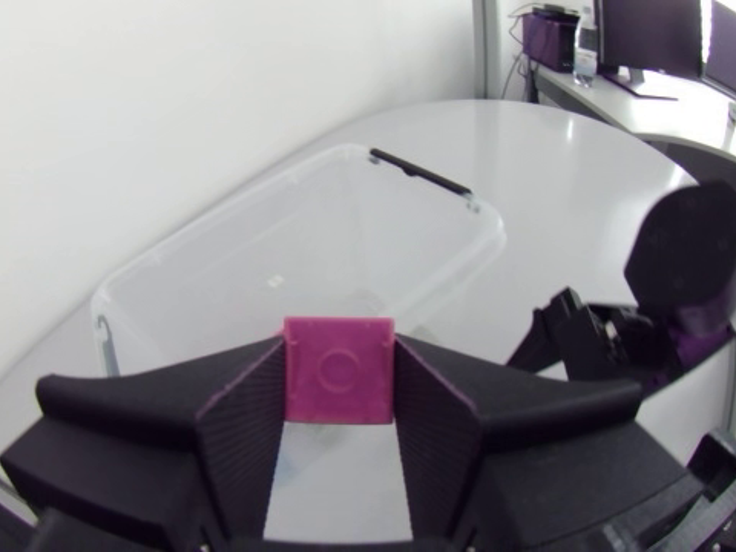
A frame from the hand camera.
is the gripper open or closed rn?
Closed on a pink block
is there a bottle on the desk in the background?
Yes, there's a clear bottle on the desk near the monitor.
What's the range from the camera to the spot seen at (339, 368)? [cm]
9.8
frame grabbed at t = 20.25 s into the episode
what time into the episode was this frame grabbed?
It was grabbed at 20.25 s.
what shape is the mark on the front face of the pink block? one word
Circle
